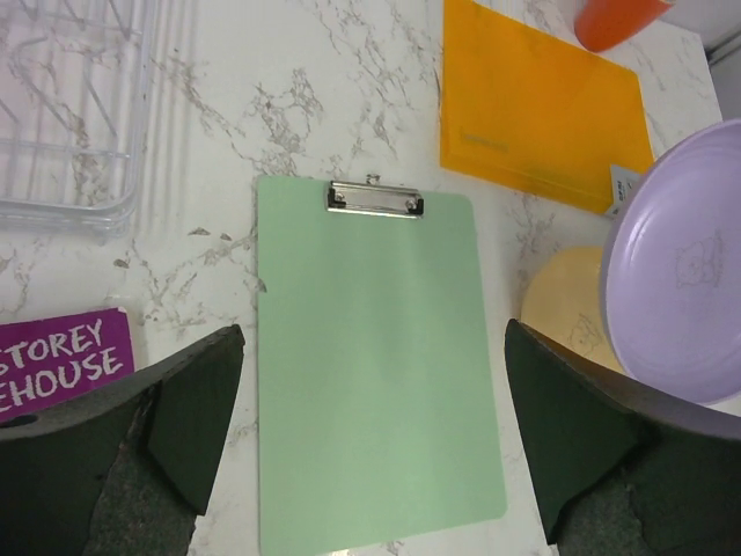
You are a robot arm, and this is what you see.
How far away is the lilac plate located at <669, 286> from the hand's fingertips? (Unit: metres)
approximately 0.267 metres
